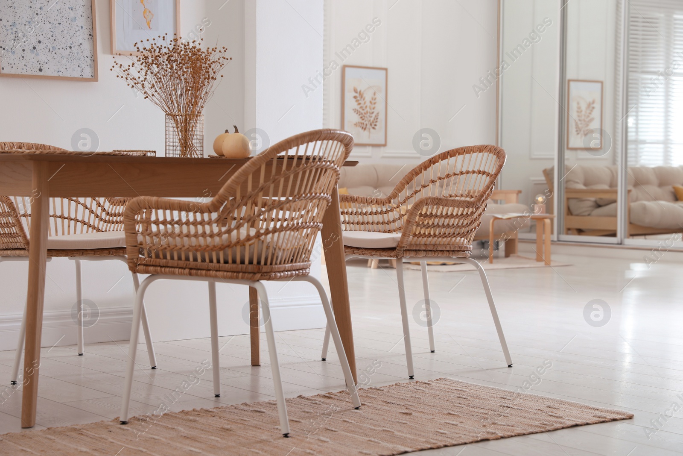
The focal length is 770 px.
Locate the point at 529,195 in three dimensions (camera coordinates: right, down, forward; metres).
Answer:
(2.00, -0.34, 8.16)

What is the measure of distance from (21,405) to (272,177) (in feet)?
3.22

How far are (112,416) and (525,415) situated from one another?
105cm

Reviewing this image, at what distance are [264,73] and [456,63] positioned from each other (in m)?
5.30

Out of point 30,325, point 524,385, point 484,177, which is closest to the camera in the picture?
point 30,325

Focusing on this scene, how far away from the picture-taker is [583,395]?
2.18 meters

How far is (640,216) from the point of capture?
7.06m

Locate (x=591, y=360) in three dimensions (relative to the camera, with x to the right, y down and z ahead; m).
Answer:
(0.88, 0.46, 2.69)

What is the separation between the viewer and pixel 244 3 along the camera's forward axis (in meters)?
3.29

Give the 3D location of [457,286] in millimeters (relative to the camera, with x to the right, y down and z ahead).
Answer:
(739, 376, 4883)

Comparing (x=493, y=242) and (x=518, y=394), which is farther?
(x=493, y=242)

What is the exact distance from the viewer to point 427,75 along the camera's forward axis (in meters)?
7.98

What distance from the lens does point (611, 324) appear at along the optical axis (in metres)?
3.49

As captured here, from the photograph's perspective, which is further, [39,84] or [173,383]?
[39,84]

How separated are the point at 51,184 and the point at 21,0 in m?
1.32

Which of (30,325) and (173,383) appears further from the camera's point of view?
(173,383)

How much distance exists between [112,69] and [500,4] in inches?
251

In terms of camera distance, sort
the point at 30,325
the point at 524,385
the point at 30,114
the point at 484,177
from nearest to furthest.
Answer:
the point at 30,325, the point at 524,385, the point at 30,114, the point at 484,177

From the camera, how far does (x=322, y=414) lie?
6.36 feet

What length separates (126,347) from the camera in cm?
295

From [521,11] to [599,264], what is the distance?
3.22 metres

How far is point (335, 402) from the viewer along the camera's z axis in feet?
6.79

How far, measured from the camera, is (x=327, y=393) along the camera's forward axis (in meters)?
2.17
